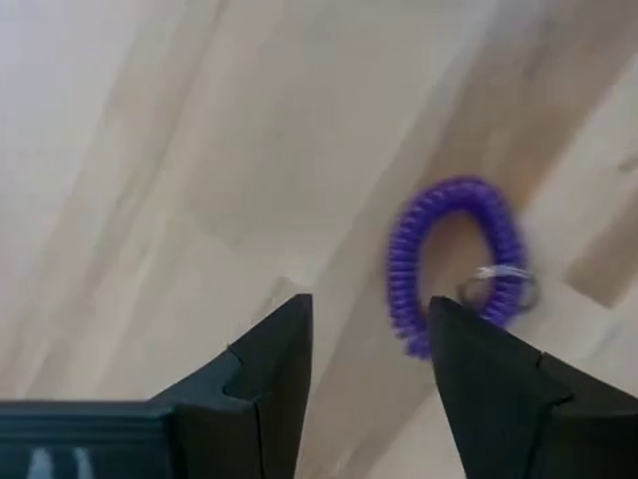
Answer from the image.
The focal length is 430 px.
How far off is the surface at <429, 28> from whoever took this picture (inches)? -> 5.2 in
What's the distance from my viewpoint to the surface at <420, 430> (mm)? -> 165 mm
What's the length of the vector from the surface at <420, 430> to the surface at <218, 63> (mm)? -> 153 mm
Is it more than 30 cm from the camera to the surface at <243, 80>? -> no
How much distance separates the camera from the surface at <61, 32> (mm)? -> 147 mm
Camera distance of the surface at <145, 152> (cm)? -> 15.3 cm
